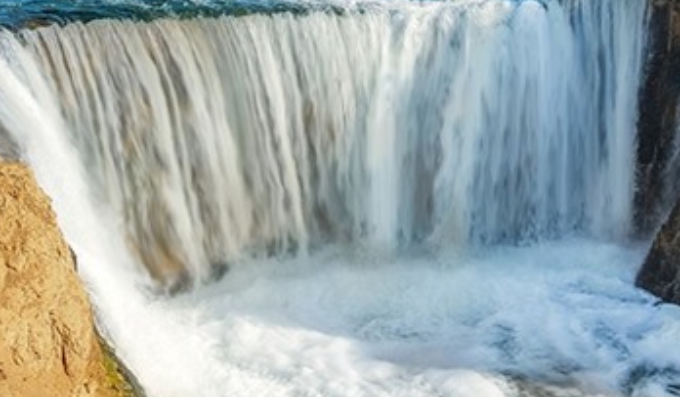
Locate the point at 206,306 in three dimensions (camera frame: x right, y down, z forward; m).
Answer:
(-1.54, 1.24, 12.09)

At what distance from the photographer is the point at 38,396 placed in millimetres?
5621

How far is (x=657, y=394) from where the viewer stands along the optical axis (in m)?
10.3

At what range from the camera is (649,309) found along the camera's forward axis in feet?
40.1

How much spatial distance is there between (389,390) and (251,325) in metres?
2.12

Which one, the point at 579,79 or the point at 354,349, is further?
the point at 579,79

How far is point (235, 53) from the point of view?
1354 cm

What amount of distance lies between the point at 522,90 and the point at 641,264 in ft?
10.3

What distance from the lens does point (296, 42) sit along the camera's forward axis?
14.1m

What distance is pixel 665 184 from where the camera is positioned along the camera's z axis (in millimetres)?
13748

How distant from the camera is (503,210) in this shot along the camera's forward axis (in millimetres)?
14542

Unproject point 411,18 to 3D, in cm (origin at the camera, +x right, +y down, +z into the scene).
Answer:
(104, -263, 1478)

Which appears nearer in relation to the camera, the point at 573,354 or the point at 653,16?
the point at 573,354

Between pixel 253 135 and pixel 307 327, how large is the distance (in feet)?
9.77

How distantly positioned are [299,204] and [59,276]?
6217 mm

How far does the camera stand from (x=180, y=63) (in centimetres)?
1308

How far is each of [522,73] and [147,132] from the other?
553 centimetres

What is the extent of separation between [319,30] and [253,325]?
15.2 ft

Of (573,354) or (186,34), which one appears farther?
(186,34)

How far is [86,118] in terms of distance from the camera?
40.0 ft

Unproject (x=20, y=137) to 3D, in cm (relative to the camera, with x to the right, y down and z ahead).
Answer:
(-332, -64, 1092)
